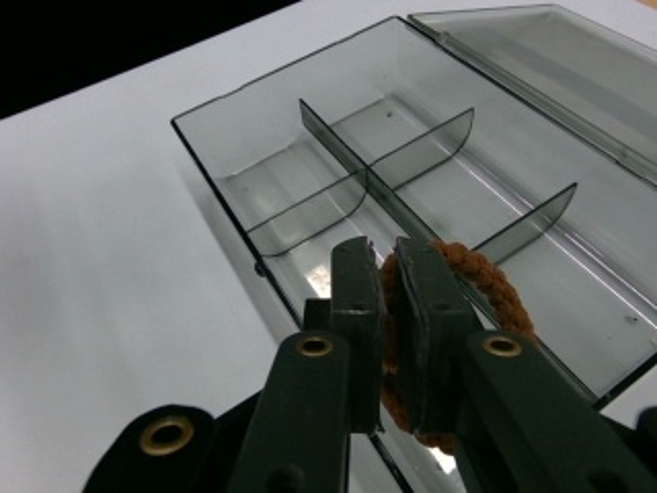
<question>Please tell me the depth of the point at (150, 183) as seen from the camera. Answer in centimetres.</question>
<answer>24.0 cm.</answer>
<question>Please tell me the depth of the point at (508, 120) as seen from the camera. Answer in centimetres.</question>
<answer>18.8 cm.</answer>
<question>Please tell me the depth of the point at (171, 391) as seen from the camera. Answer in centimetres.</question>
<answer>17.2 cm.</answer>
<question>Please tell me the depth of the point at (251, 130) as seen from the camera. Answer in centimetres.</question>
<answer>22.0 cm.</answer>
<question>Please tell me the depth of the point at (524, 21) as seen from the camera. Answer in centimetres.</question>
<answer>27.6 cm.</answer>
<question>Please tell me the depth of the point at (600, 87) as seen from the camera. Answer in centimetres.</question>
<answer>23.1 cm.</answer>
